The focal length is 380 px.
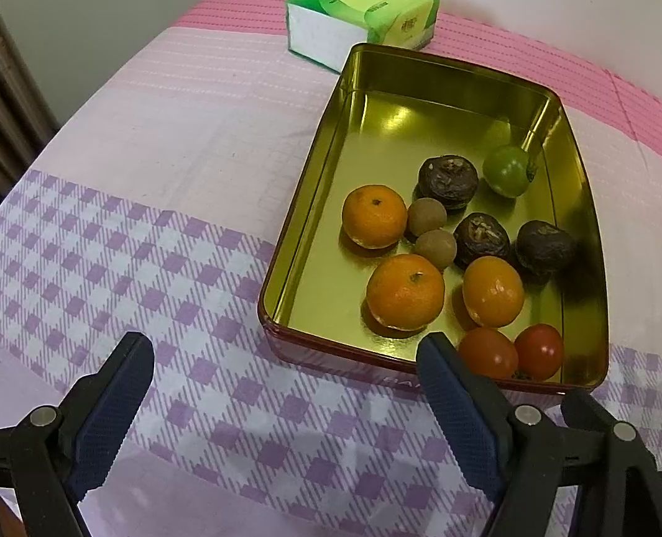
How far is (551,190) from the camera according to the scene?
0.854ft

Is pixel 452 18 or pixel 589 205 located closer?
pixel 589 205

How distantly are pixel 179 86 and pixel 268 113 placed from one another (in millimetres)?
102

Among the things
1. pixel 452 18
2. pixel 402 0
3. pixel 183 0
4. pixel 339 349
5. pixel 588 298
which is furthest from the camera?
pixel 183 0

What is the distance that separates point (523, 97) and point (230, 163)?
0.242m

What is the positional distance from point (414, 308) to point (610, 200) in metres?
0.228

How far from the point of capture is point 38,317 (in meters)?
0.198

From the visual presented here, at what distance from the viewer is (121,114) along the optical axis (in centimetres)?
28.9

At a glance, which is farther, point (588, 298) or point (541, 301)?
point (541, 301)

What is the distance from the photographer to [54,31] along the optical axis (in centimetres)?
55.8

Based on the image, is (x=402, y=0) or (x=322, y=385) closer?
(x=322, y=385)

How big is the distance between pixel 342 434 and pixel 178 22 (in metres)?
0.477

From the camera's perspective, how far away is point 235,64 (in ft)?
1.067

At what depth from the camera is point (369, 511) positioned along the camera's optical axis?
0.164 meters

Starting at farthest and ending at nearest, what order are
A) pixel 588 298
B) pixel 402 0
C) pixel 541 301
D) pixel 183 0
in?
pixel 183 0
pixel 402 0
pixel 541 301
pixel 588 298

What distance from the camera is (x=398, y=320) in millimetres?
188

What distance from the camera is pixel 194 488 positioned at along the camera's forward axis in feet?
0.534

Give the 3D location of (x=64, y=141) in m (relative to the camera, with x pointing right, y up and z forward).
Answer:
(-0.240, 0.112, 0.273)

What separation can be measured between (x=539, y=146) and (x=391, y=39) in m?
0.159

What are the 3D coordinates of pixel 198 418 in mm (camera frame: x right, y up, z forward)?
(-66, -79, 180)

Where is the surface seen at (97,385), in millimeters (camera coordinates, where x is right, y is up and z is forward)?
(-55, -30, 77)

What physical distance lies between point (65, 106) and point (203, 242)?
932 millimetres

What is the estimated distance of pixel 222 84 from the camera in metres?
0.309
